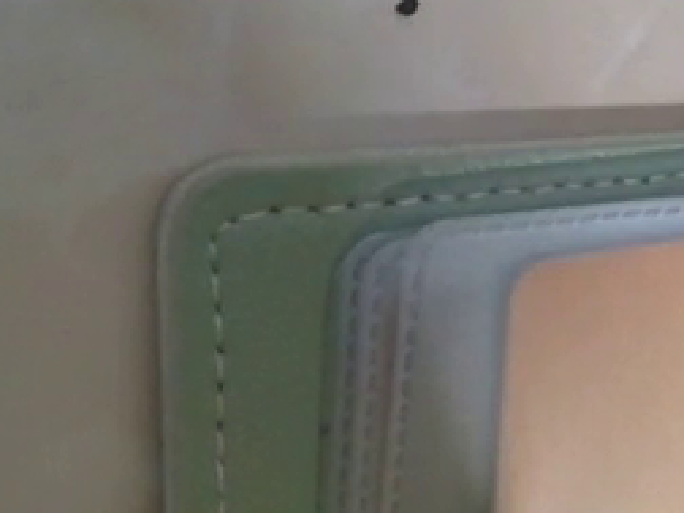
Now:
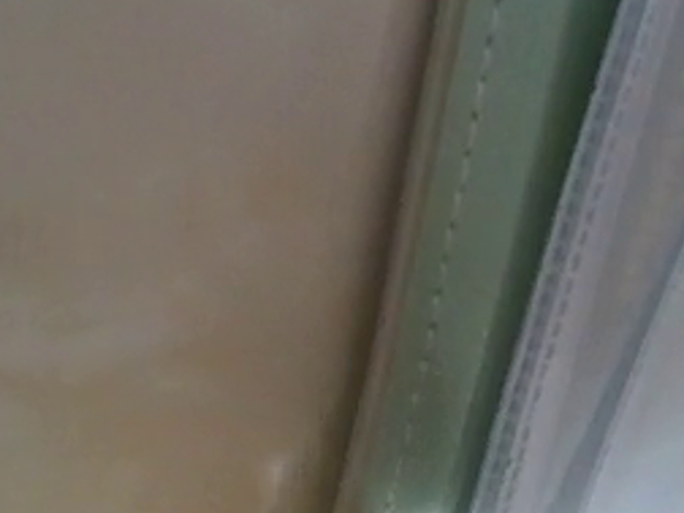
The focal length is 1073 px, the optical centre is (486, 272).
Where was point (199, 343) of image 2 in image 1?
out of view
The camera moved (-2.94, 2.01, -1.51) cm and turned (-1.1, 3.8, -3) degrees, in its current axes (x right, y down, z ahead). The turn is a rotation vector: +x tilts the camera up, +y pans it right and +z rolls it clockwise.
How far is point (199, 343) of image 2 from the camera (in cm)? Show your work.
Same point in image 1: out of view, so can't triangulate
Estimated depth ≈ 8.3 cm
